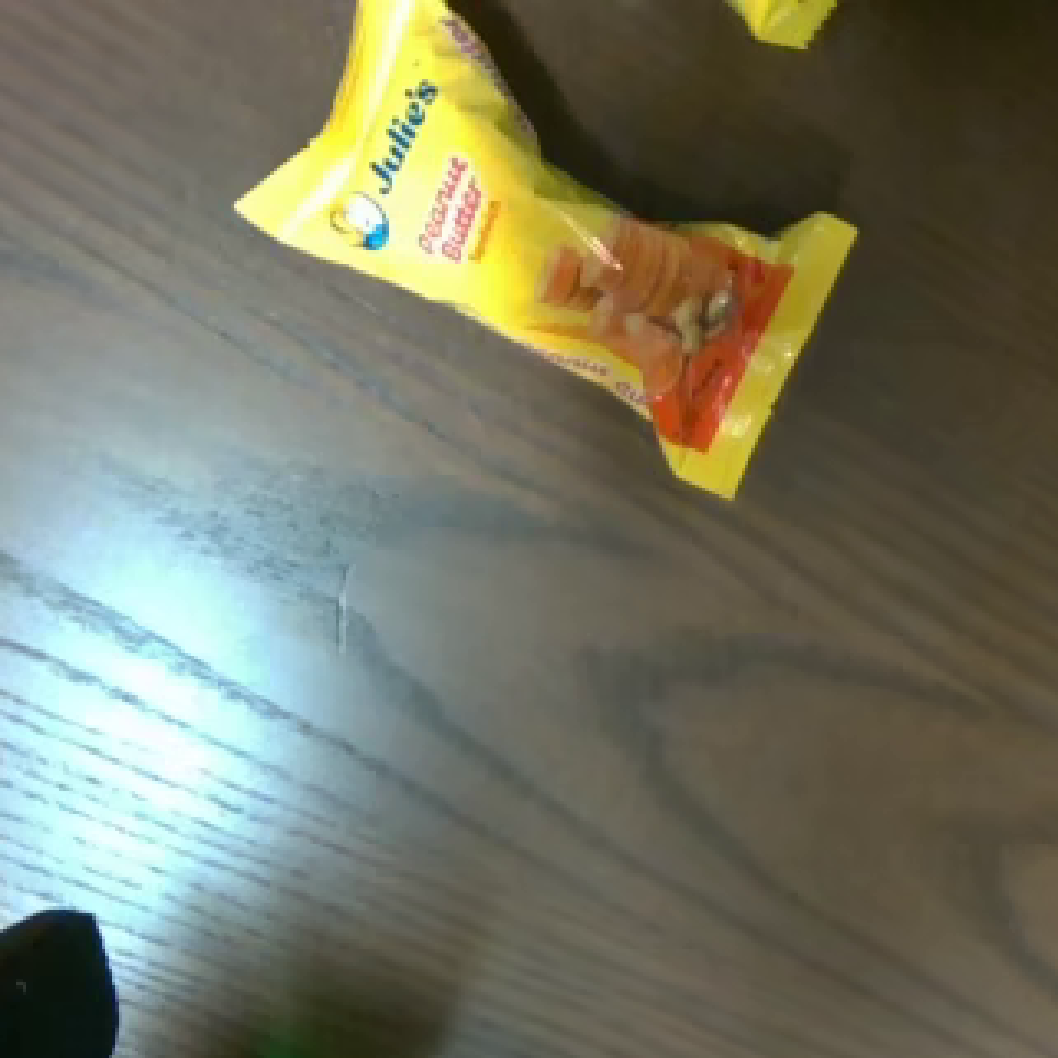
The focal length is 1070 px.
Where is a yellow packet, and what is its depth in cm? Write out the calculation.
Pixel: (670, 311)
Edges: (335, 116), (788, 365)
Apparent span = √((788 - 335)² + (365 - 116)²) = 517 px
Real span ≈ 10.7 cm
Depth = focal length × real span / apparent span = 1070 × 10.7 / 517 = 22.1 cm
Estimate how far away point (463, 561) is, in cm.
26.2
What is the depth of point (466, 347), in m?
0.251
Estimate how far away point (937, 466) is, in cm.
27.0
